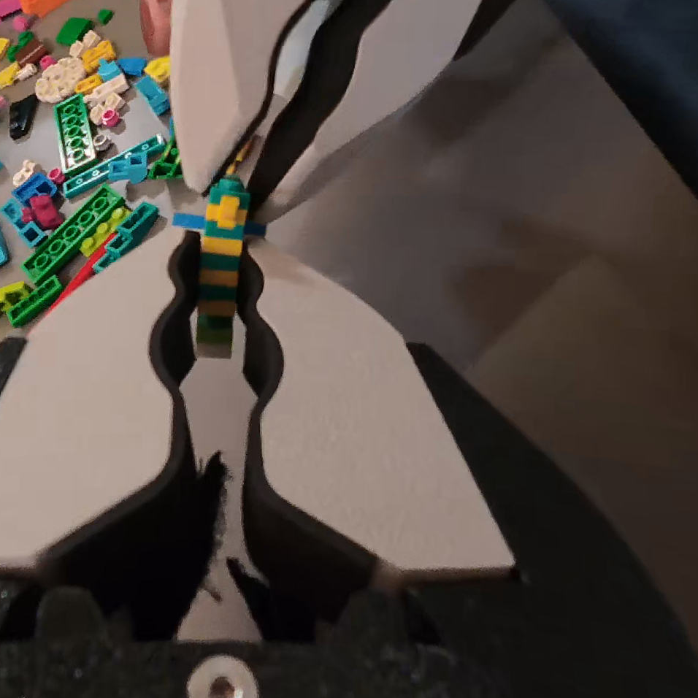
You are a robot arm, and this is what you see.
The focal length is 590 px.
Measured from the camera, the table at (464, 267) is 0.179 m away.
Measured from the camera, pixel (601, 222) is 0.178 m away.
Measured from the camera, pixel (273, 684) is 0.053 m away.
